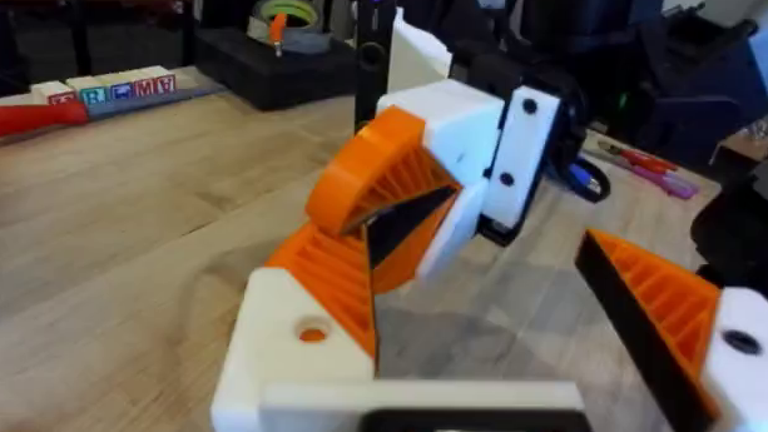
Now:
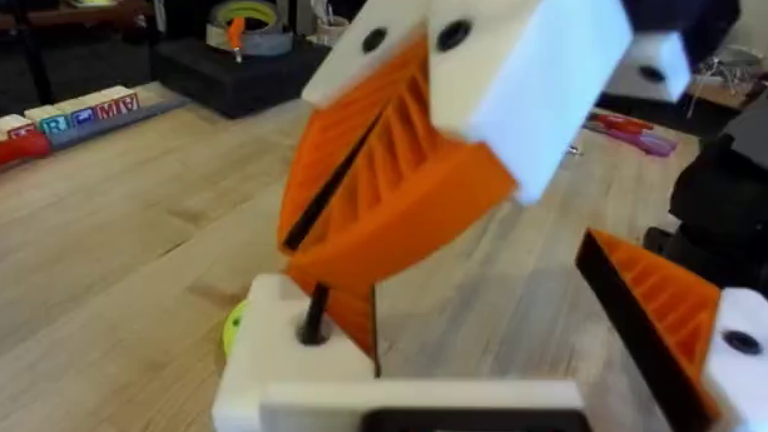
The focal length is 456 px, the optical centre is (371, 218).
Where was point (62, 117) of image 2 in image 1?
[101, 89]
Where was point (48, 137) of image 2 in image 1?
[86, 106]
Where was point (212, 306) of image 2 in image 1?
[230, 289]
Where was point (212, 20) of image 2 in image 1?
[255, 13]
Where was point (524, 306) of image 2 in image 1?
[535, 328]
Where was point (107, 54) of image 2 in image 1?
[140, 36]
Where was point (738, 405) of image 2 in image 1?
on the gripper
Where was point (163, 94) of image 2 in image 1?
[199, 79]
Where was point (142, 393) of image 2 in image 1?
[155, 365]
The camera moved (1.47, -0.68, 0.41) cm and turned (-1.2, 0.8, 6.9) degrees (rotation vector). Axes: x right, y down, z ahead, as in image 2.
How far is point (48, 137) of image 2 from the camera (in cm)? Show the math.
In image 1: (86, 106)
Lens distortion: small
With the camera's turn undone = (86, 106) rotated by (1.2, -0.8, -6.9) degrees = (64, 131)
Parallax in x = 64 − 48 = 16 px
Pixels from centre = 64 − 371 = -307 px
Depth = (focal length × move right − pixels from centre × move ahead) / parallax = (456 × 1.47 − (-307) × 0.41) / 16 = (670.32 − (-125.87)) / 16 = 796.19 / 16 = 49.8 cm
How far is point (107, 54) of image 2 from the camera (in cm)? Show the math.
In image 1: (140, 36)
Lens distortion: small
With the camera's turn undone = (140, 36) rotated by (1.2, -0.8, -6.9) degrees = (109, 53)
Parallax in x = 109 − 107 = 2 px, too small to triangulate
Depth ≈ 280.1 cm
